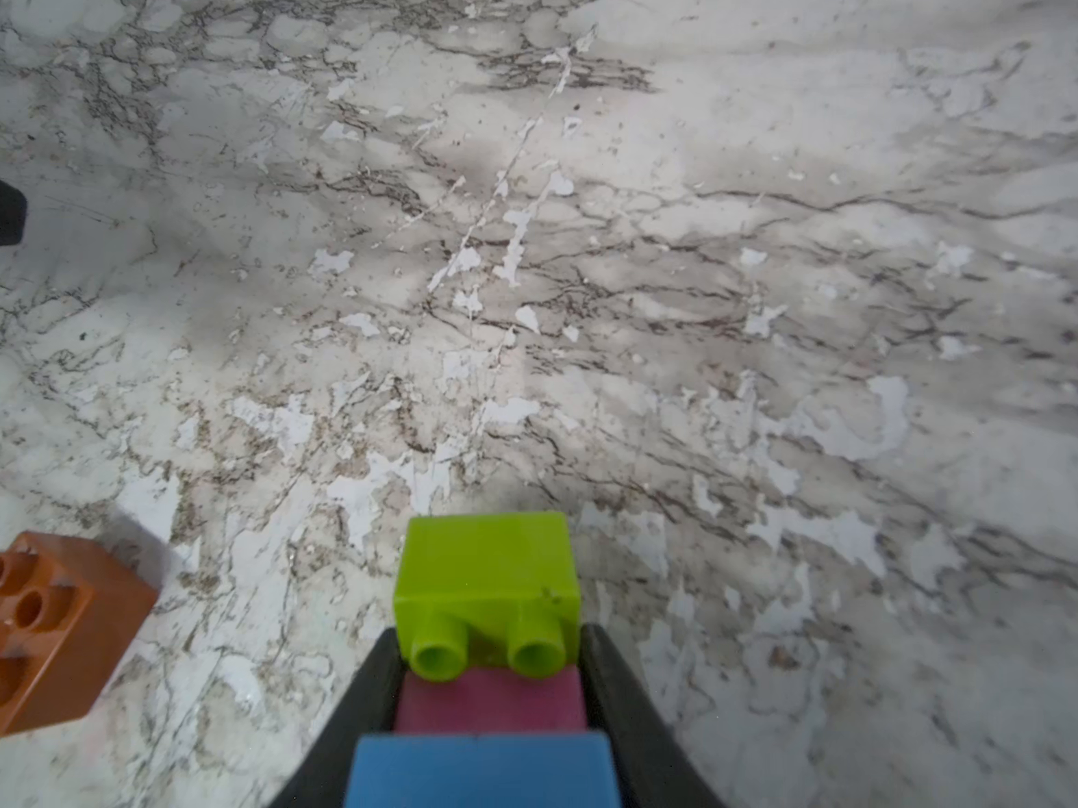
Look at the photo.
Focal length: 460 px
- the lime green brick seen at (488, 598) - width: 30 millimeters
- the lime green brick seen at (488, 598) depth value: 73 millimeters
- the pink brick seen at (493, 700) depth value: 74 millimeters
